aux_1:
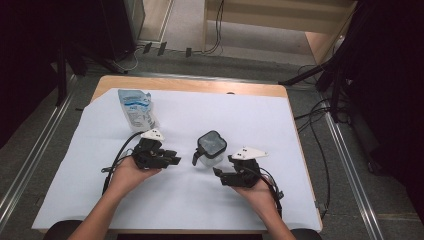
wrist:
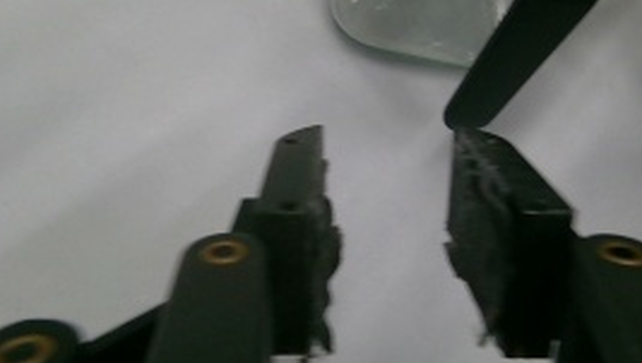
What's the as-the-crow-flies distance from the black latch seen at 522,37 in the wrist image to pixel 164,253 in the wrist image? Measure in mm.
107
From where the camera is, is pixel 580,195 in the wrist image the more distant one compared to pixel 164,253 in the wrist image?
yes
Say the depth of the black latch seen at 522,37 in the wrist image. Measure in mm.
130
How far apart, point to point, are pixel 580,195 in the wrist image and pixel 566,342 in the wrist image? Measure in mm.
120
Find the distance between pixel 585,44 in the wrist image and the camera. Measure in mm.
209
